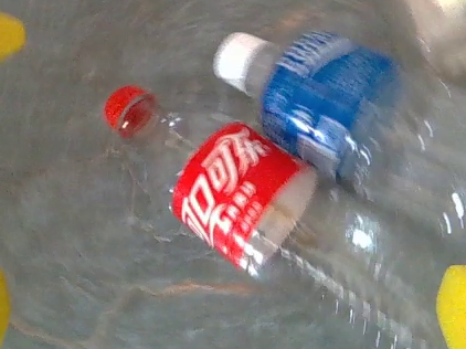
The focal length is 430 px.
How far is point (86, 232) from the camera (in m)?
0.290
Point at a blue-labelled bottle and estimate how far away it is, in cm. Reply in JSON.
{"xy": [456, 160], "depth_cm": 22.1}
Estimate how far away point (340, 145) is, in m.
0.188
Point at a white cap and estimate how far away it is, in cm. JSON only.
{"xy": [237, 49], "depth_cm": 23.5}
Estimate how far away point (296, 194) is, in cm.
19.6
